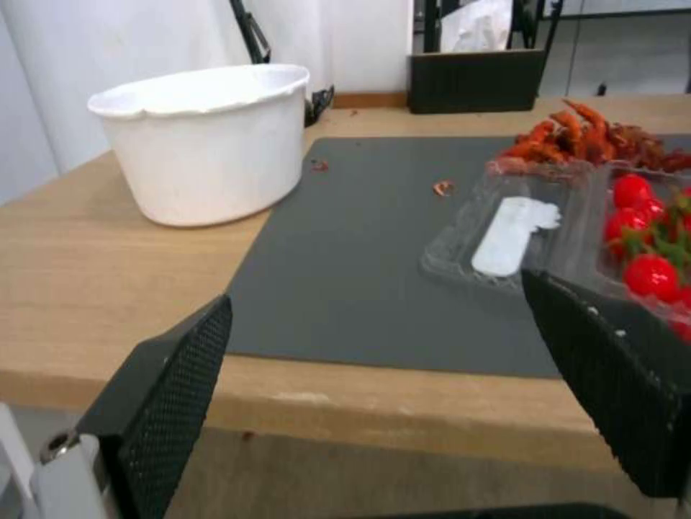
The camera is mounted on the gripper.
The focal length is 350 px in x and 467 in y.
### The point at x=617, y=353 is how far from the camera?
7.7 cm.

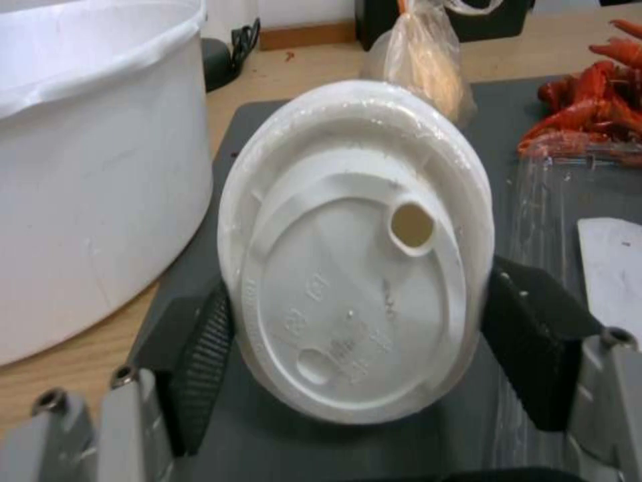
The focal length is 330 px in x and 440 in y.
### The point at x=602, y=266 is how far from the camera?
15.9 cm.

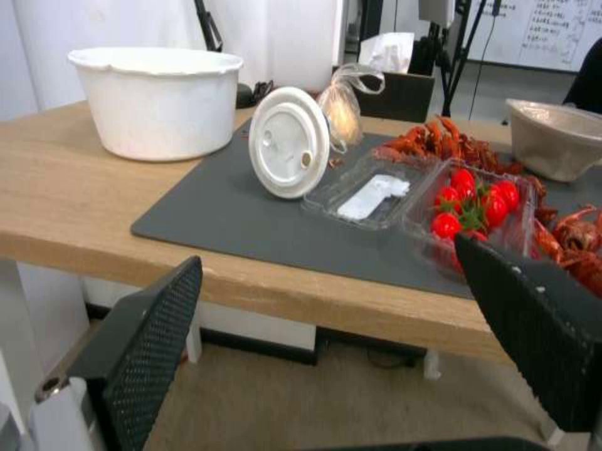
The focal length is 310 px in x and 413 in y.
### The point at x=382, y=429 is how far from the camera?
102.4 cm.

